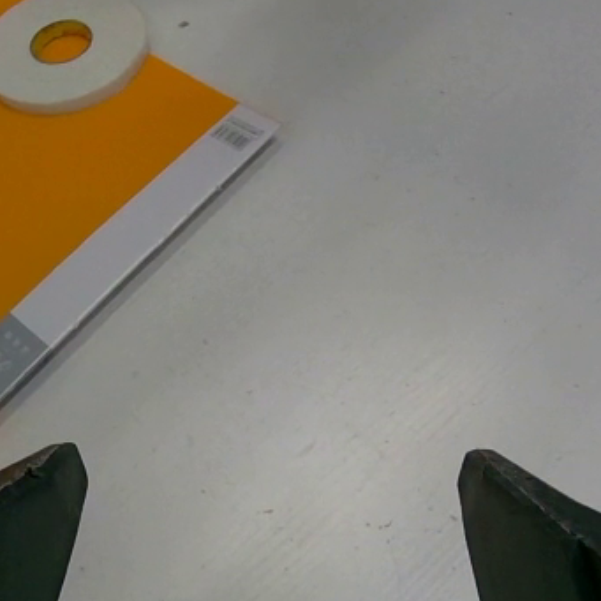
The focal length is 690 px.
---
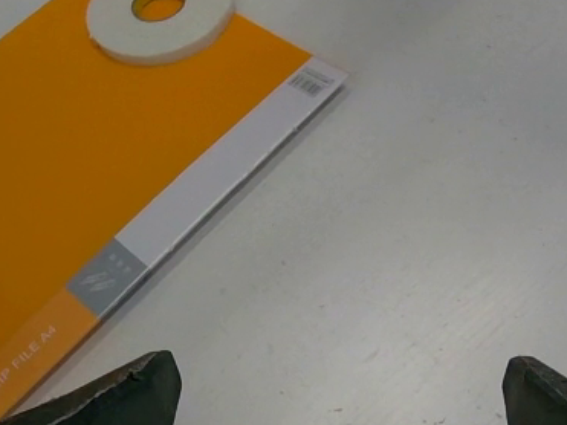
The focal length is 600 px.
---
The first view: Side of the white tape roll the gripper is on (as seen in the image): right
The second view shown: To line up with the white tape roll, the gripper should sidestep left.
